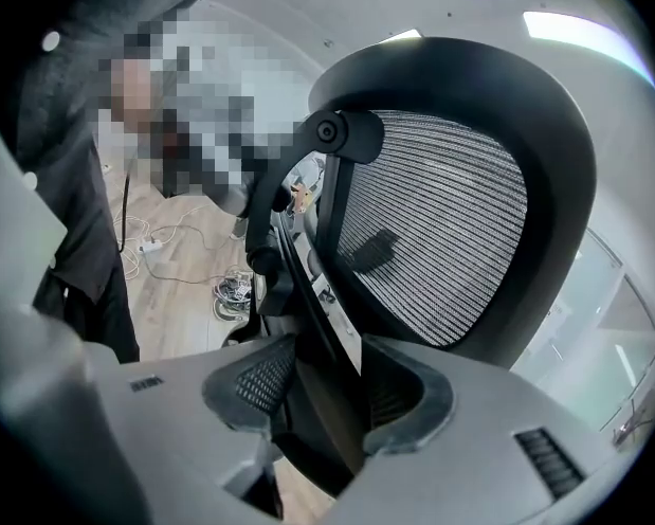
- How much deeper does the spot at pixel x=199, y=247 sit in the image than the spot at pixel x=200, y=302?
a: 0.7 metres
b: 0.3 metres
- b
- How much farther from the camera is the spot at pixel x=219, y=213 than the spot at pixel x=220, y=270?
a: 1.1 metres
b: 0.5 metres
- b
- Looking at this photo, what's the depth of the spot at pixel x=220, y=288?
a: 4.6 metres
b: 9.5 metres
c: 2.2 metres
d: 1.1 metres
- d
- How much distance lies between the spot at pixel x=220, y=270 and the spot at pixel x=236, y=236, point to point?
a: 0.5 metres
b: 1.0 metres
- a
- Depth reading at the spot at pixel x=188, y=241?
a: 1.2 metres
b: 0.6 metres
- a
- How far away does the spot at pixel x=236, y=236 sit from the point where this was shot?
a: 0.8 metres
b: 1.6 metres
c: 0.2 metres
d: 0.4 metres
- b
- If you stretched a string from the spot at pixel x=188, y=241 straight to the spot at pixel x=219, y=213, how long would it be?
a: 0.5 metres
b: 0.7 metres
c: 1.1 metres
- b
